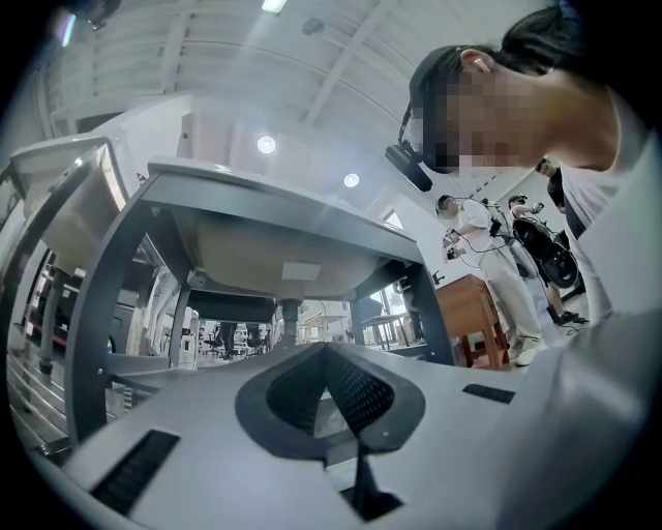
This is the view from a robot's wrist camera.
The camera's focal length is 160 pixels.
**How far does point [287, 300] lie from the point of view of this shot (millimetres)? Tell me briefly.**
Looking through the camera, point [287, 300] is about 357 millimetres away.

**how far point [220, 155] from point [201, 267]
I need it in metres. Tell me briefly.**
A straight line from point [220, 155] to point [201, 267] would be 5.819 metres long.

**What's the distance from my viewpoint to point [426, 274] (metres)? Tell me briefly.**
Point [426, 274] has a depth from the camera of 0.396 metres.

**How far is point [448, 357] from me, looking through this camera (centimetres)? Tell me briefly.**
The distance from the camera to point [448, 357] is 28.7 centimetres.

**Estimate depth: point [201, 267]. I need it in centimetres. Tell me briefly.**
In this image, the depth of point [201, 267] is roughly 43.0 centimetres.

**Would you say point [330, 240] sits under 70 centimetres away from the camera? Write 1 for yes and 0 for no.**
1

